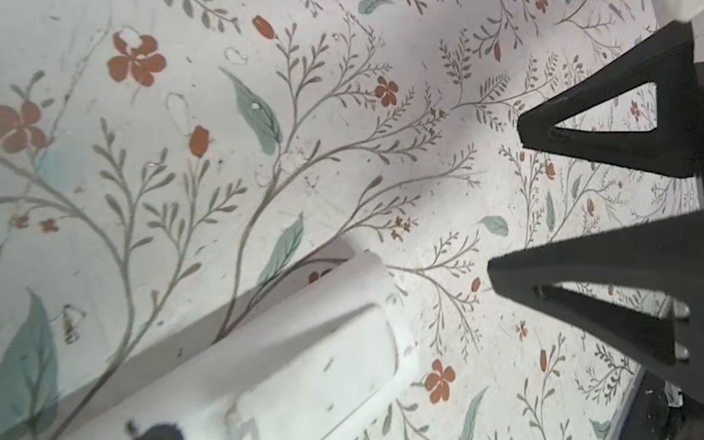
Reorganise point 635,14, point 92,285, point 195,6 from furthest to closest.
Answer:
1. point 635,14
2. point 195,6
3. point 92,285

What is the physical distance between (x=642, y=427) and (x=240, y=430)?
1.002 ft

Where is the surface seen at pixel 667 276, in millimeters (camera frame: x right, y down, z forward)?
(86, 15, 133)

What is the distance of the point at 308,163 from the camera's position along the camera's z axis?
204 mm

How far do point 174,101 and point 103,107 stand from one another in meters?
0.020

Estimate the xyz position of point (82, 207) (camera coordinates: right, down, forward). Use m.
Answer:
(-0.072, -0.005, 0.157)

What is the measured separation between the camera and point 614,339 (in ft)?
0.562

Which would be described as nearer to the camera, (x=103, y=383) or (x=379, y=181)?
(x=103, y=383)

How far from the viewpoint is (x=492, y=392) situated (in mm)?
260

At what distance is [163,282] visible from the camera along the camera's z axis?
16.9 cm

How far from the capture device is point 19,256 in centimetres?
14.8

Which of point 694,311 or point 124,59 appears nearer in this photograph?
point 694,311

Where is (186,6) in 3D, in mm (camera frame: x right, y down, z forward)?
(-54, -67, 179)

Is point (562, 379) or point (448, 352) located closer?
point (448, 352)

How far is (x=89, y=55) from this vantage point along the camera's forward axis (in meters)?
0.160

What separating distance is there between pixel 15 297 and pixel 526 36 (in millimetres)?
292

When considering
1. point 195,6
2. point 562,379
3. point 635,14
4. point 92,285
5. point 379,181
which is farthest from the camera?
point 635,14

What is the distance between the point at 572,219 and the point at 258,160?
0.748ft

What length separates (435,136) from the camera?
9.91 inches

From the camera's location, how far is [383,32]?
23.6cm

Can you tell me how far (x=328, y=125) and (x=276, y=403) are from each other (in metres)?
0.100

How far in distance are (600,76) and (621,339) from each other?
0.320 feet

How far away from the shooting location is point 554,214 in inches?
12.50
